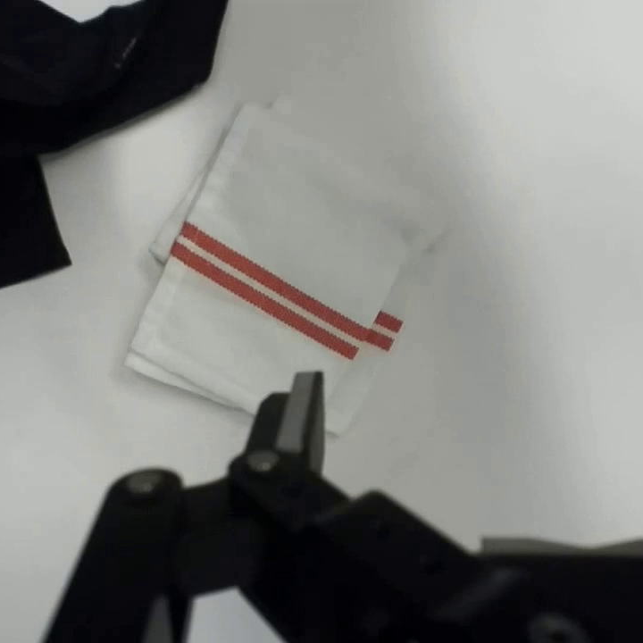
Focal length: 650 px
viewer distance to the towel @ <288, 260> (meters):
0.447
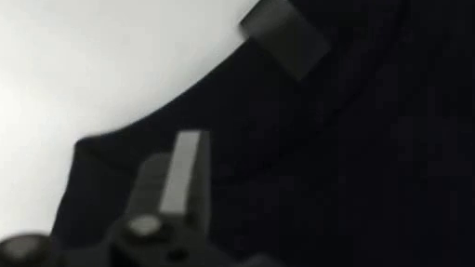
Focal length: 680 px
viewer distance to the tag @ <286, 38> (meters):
0.305
